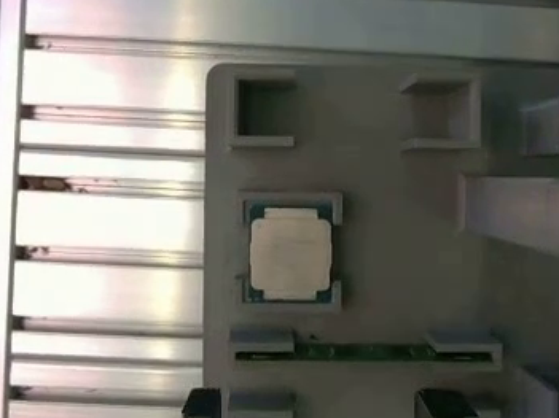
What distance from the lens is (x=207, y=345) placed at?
353 mm

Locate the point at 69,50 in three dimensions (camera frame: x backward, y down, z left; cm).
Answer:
(-34.9, -8.9, 11.8)

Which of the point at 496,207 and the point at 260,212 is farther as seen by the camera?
the point at 260,212

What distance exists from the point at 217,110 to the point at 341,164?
2.93 inches

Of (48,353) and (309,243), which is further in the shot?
(48,353)

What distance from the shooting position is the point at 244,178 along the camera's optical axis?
34.7cm

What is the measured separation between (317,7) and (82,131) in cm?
15.0

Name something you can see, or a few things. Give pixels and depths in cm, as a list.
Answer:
- cpu (292,251): 33.7 cm
- thin green strip (368,350): 35.1 cm

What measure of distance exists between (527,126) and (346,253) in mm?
121

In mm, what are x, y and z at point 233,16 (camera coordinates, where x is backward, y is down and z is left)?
(-349, -108, 26)

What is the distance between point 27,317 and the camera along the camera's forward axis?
0.360m

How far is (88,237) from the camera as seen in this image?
1.166 ft

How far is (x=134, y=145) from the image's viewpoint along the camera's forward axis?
353 millimetres

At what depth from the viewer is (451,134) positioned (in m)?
0.341

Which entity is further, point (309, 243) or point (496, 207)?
point (309, 243)

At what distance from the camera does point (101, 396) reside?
0.363 metres

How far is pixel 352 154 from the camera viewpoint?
1.142 feet

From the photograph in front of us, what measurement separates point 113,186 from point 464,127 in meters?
0.193
